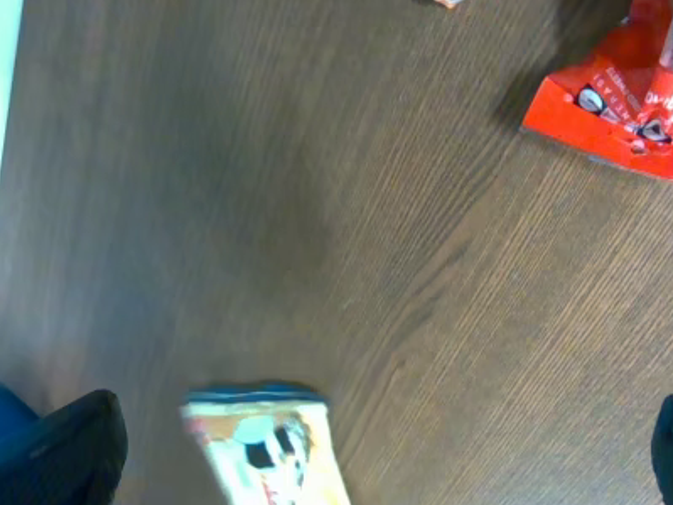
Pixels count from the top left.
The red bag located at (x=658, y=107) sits 8.4 inches from the gripper's fingertips.
